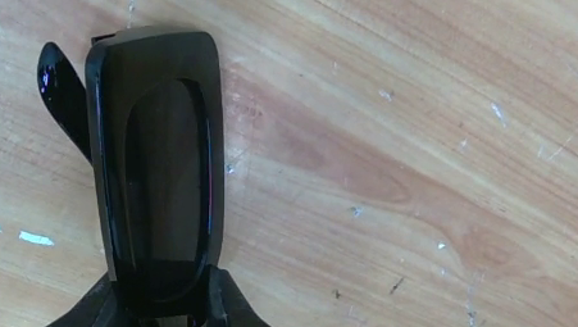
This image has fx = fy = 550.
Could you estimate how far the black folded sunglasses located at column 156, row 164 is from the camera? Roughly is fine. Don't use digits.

five inches

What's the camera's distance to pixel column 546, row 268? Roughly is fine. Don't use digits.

seven inches

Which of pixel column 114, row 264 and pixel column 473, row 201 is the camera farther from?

pixel column 473, row 201

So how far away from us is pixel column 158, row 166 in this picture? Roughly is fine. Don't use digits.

five inches

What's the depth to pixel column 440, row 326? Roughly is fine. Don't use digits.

seven inches

